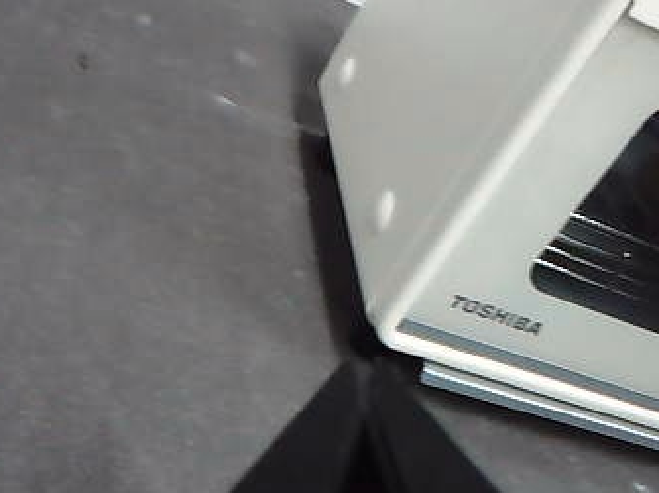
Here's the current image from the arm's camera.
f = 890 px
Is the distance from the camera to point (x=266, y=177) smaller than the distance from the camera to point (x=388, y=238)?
No
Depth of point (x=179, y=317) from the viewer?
Roughly 34.1 centimeters
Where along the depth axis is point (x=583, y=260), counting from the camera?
Roughly 33.0 centimeters
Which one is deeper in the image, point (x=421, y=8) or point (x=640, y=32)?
Point (x=421, y=8)
